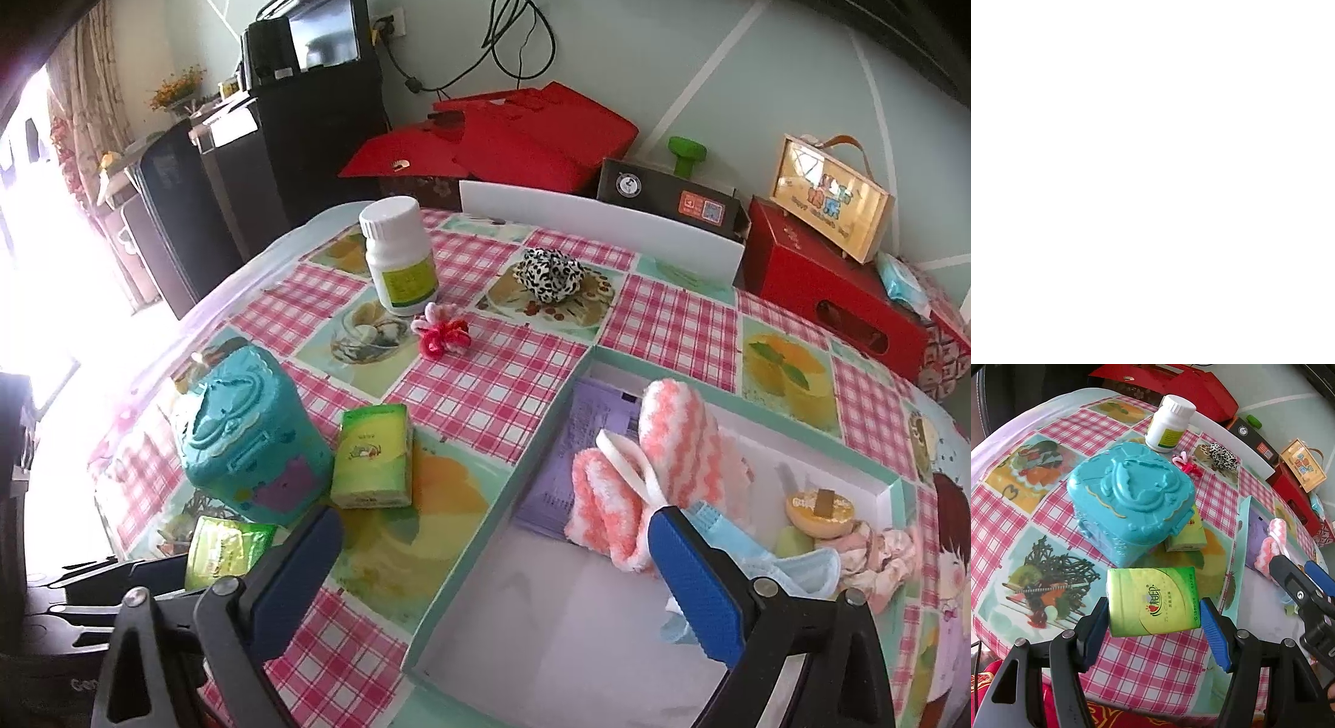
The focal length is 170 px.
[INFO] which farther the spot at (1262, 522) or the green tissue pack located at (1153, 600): spot at (1262, 522)
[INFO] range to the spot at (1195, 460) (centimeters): 29.4
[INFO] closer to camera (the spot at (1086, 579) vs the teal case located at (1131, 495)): teal case located at (1131, 495)
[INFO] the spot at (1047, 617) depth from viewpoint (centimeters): 12.3
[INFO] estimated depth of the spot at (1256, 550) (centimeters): 22.2
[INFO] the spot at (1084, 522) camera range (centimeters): 12.5
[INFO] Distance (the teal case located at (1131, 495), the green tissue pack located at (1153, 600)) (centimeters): 6.6
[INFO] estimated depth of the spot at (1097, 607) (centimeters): 9.7
